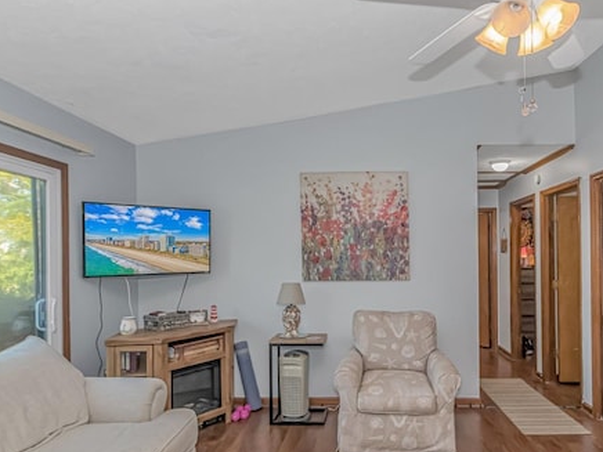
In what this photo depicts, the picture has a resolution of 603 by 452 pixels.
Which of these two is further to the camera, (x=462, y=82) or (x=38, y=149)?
(x=462, y=82)

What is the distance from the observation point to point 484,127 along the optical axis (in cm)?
414

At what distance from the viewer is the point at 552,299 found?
4752 millimetres

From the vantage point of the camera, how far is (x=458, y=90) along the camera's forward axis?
4156 millimetres

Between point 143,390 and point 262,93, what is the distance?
219 cm

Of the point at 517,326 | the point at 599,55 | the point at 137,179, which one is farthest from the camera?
the point at 517,326

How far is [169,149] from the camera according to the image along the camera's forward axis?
4.51m

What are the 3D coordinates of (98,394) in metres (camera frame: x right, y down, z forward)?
(-1.09, 0.92, 2.68)

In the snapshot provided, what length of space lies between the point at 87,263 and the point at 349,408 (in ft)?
6.97

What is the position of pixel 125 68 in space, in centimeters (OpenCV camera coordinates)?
(-102, -92, 298)

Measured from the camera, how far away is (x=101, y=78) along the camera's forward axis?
3088mm

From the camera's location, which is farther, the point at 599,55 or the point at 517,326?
the point at 517,326

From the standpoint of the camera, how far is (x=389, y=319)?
375 centimetres

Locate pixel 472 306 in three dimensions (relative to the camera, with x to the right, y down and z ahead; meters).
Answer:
(1.51, 0.71, 4.07)

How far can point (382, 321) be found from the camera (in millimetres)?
3752

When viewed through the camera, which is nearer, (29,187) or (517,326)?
(29,187)

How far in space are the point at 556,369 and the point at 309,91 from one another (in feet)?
12.3

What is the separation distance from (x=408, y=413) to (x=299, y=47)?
2.40 meters

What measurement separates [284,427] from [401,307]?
1411 millimetres

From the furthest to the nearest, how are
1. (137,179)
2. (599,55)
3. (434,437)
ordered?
(137,179), (599,55), (434,437)

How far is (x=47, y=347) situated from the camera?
9.07 feet

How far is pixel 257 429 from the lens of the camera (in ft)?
12.0

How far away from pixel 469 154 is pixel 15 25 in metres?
3.30
